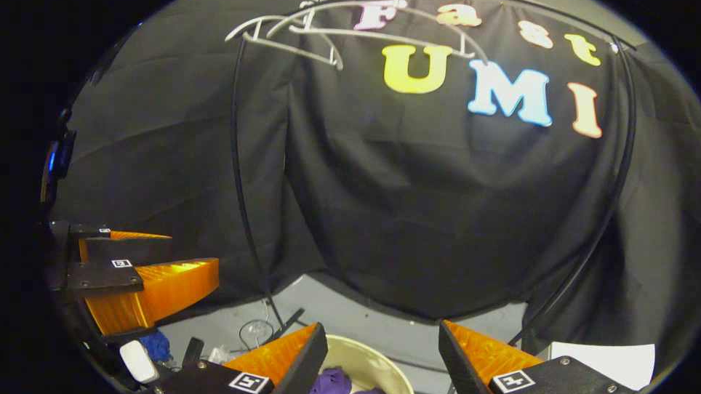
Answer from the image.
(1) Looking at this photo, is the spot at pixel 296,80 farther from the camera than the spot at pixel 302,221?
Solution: No
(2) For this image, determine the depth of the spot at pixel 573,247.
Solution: About 26.4 in
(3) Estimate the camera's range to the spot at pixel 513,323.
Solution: About 34.3 in
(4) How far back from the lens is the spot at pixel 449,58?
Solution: About 29.3 in
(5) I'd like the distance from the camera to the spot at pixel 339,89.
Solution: About 40.1 in
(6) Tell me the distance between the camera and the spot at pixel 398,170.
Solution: About 39.2 in
